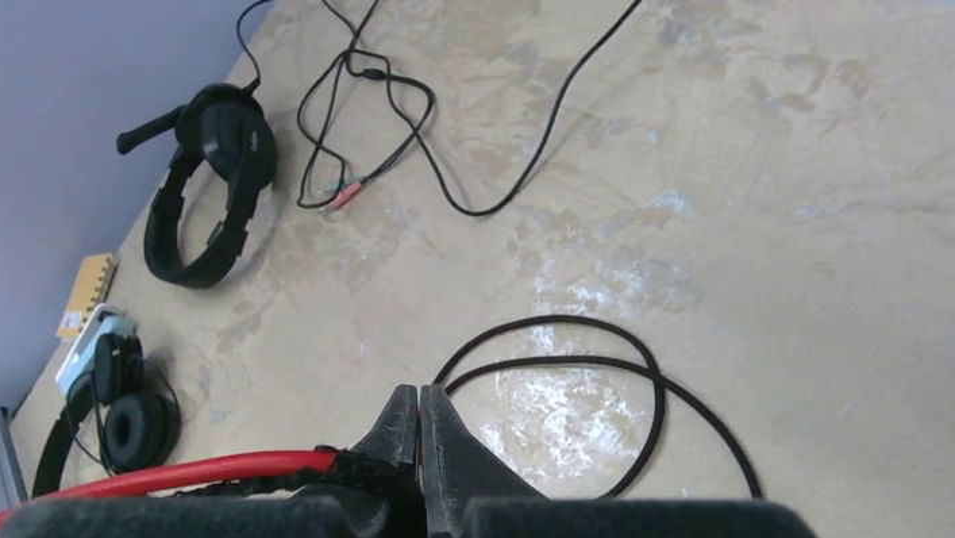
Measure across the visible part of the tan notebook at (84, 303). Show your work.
Real size ≈ 10.4 cm
Endpoints: (72, 339), (102, 255)
Size in the image = √((102 − 72)² + (339 − 255)²) = 89 px
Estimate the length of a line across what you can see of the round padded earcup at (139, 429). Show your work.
Real size ≈ 6.9 cm
Endpoints: (101, 439), (176, 421)
Size in the image = √((176 − 101)² + (439 − 421)²) = 77 px
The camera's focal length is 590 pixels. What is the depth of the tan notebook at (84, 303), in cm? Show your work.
Distance = focal length × real size ÷ size in the image = 590 × 10.4 ÷ 89 = 68.9 cm
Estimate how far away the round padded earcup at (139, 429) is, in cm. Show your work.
Distance = focal length × real size ÷ size in the image = 590 × 6.9 ÷ 77 = 52.9 cm
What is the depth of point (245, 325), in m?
0.514
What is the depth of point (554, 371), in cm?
33.8
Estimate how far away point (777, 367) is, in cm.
27.5
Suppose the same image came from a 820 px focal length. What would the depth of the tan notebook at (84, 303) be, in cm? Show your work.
Distance = focal length × real size ÷ size in the image = 820 × 10.4 ÷ 89 = 95.8 cm
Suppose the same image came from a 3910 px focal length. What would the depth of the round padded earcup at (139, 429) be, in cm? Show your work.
Distance = focal length × real size ÷ size in the image = 3910 × 6.9 ÷ 77 = 350.4 cm
